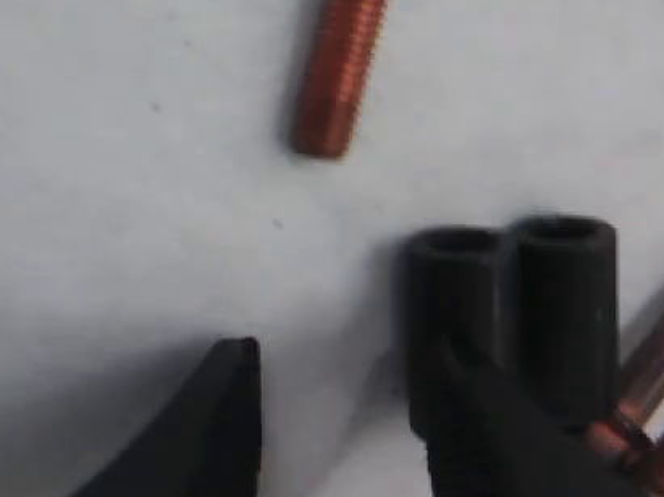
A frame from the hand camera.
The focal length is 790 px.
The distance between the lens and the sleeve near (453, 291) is 4.8 in.
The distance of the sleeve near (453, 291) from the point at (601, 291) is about 1.2 in.
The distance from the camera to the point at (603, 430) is 5.8 in.
